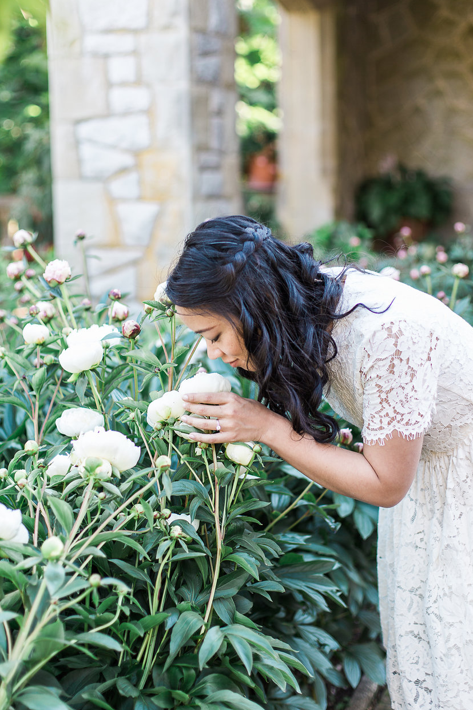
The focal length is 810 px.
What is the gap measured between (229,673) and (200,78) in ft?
10.4

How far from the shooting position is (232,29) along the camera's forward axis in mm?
4128

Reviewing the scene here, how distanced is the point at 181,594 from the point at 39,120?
6.33 metres

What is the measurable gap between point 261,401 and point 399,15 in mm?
6358

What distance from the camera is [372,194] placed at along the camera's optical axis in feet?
22.7

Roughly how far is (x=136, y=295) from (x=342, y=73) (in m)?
3.58

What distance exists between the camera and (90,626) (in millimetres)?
1320

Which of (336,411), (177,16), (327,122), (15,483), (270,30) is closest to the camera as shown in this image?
(15,483)

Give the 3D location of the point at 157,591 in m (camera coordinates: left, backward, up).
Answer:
(0.13, -1.33, -0.39)

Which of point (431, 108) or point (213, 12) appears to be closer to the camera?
point (213, 12)

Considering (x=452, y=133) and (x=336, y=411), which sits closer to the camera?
(x=336, y=411)

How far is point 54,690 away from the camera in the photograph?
110 centimetres

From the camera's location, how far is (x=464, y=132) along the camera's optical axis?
7.06 m

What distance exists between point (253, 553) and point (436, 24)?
6.55 metres

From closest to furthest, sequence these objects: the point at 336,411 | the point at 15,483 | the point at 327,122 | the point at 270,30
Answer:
1. the point at 15,483
2. the point at 336,411
3. the point at 327,122
4. the point at 270,30

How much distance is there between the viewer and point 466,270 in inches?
86.2

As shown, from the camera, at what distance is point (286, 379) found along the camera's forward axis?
1.43m

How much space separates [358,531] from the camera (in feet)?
7.38

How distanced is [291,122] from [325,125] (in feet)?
0.97

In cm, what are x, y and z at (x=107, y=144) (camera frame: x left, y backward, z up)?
(65, -403, 106)

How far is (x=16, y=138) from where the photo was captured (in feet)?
23.7

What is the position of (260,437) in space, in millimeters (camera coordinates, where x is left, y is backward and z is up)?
(-41, -1397, -143)

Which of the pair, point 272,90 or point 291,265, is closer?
point 291,265
